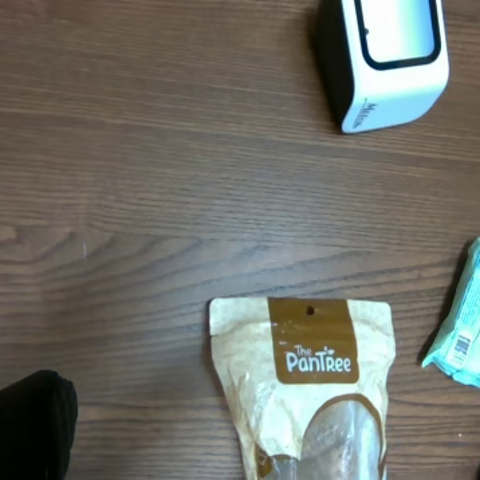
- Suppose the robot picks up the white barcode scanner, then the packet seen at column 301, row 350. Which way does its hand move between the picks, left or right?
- Left
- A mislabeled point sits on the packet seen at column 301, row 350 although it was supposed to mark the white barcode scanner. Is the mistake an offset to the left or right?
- Left
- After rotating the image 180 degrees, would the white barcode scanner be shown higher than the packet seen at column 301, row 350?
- No
